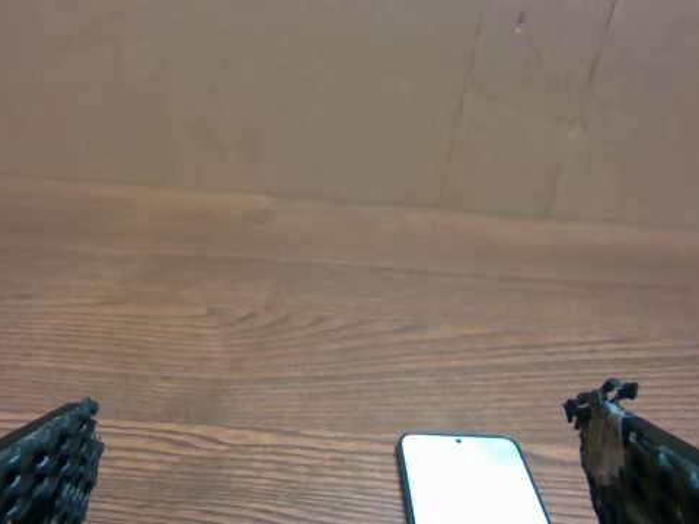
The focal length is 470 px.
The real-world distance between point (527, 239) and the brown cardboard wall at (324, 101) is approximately 11.6 inches.
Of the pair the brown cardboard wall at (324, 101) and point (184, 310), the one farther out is the brown cardboard wall at (324, 101).
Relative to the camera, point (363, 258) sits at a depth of 19.5 inches.
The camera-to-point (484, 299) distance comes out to 17.9 inches.
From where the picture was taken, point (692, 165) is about 24.6 inches away.
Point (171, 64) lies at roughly 21.1 inches from the camera.
